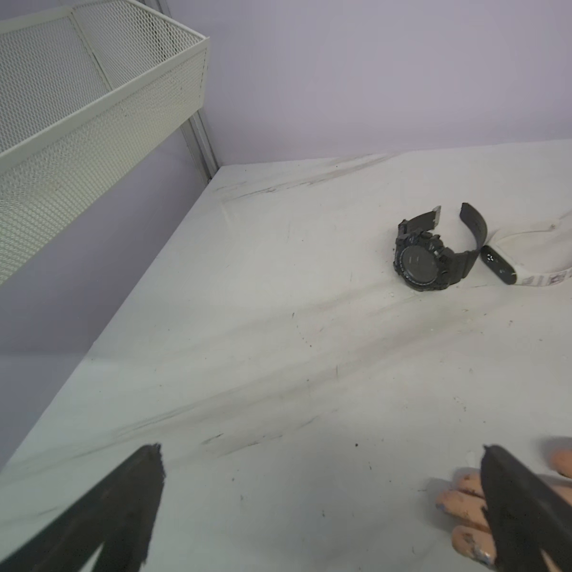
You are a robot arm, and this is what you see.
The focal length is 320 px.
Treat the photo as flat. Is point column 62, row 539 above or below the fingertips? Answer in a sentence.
Point column 62, row 539 appears below the fingertips in the photo.
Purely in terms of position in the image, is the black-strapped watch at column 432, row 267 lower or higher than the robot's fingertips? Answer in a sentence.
In the image, the black-strapped watch at column 432, row 267 appears higher than the robot's fingertips.
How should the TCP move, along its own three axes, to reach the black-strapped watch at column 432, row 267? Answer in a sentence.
It's 9.5 centimeters right, 2.9 centimeters down and 19.6 centimeters forward in the gripper's frame.
